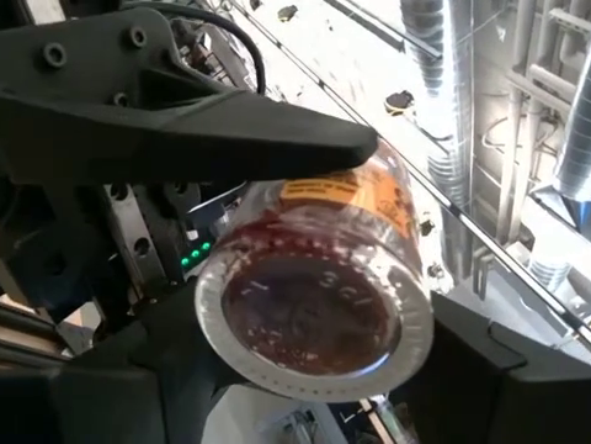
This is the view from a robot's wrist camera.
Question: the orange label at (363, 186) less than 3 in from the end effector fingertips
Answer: Yep.

